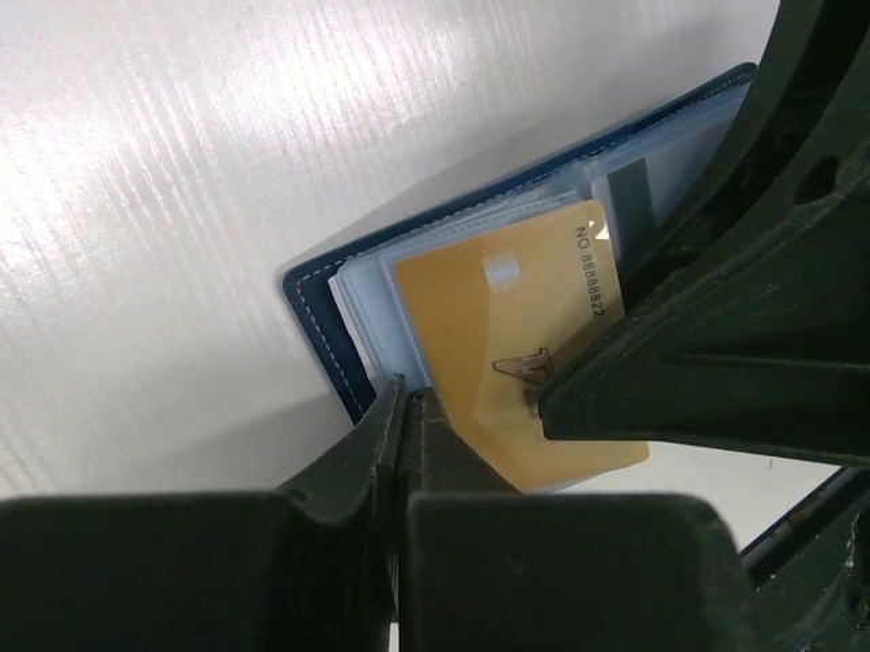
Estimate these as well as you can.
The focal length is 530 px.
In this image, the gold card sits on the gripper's right.
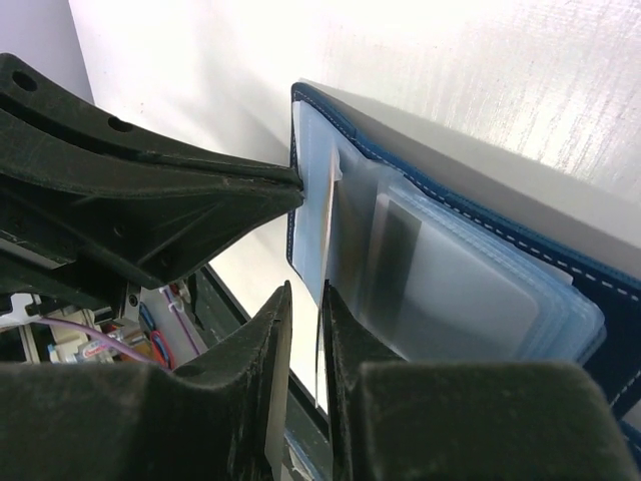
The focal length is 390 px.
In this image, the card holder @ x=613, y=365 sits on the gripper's right.
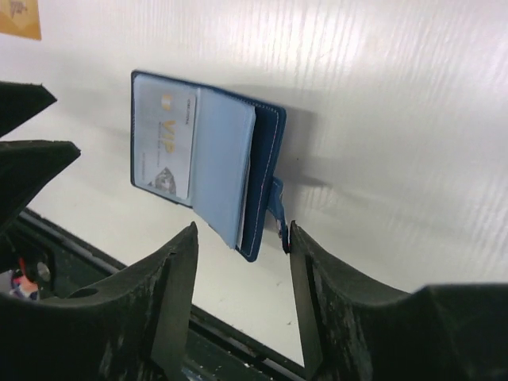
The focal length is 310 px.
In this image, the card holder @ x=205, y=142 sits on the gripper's left.
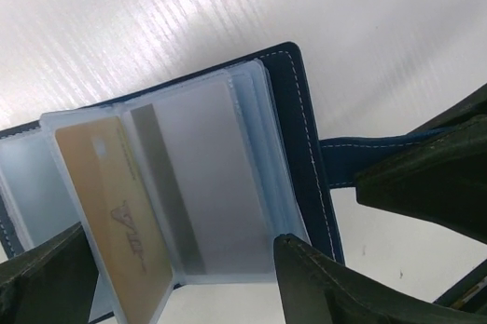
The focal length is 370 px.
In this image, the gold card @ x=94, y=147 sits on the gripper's left.
